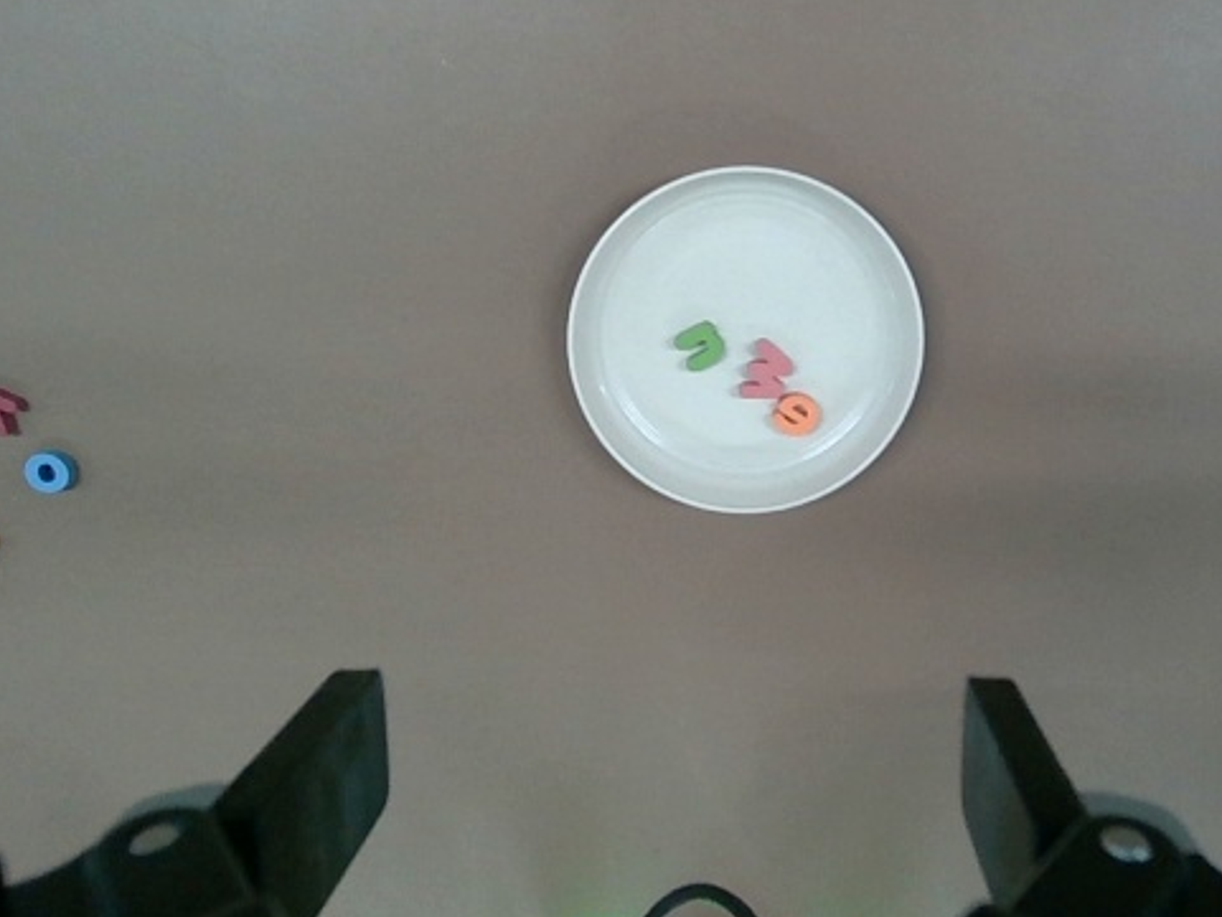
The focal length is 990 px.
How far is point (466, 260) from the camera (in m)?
0.56
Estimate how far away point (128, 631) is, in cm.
60.5
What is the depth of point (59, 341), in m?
0.56
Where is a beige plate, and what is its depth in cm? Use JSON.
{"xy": [666, 265], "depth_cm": 55.7}
